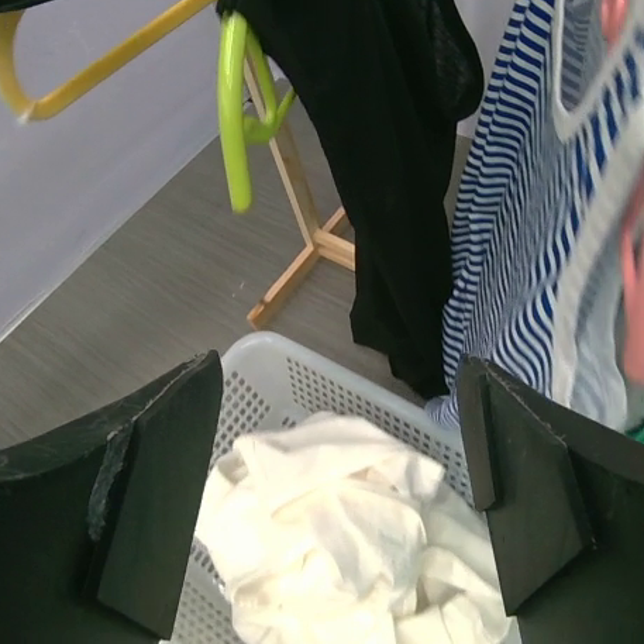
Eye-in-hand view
Is the white basket at (281, 382) within 92 cm of the gripper fingertips along a straight line? Format: JSON
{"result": true}
If the white basket at (281, 382) marks the destination, how far should the white cloth at (337, 537) travel left/right, up/down and forward/back as the camera sees it? (Unit: centimeters) Positive means left and down and forward. Format: JSON
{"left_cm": 6.3, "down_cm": -9.2, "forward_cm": 17.1}
